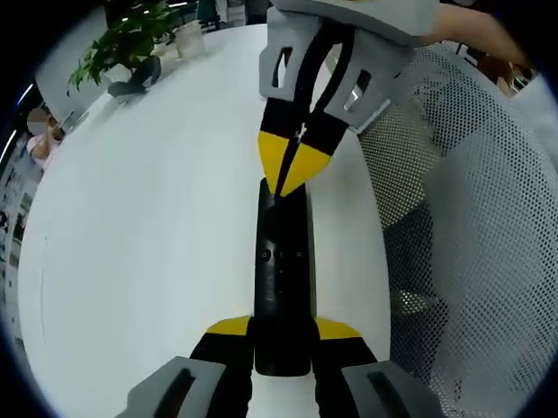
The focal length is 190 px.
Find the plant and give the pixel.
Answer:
[122, 42]

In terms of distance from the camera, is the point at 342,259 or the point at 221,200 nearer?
the point at 342,259

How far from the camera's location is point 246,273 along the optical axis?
0.142 m

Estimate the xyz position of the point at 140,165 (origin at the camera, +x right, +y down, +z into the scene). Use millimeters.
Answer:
(-187, -62, 204)

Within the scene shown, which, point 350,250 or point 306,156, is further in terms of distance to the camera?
point 350,250

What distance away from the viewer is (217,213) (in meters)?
0.167

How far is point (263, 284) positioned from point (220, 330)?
0.156 feet

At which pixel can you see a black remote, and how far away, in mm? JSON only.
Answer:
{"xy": [282, 280], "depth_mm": 121}

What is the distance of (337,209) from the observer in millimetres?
165

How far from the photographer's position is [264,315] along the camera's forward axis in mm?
110

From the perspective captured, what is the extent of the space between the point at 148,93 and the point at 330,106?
49.2cm

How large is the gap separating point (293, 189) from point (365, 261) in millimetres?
84

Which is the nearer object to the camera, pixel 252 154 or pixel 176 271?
pixel 176 271

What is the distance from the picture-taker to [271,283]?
120mm

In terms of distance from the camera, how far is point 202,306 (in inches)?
5.11

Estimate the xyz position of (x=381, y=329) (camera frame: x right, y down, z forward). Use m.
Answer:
(0.083, 0.097, 0.115)

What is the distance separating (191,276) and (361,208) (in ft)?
0.534

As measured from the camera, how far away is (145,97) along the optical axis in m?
0.318

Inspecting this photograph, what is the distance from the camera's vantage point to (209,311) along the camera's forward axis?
0.128 m

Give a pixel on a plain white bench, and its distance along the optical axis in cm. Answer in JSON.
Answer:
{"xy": [148, 226], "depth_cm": 16.3}
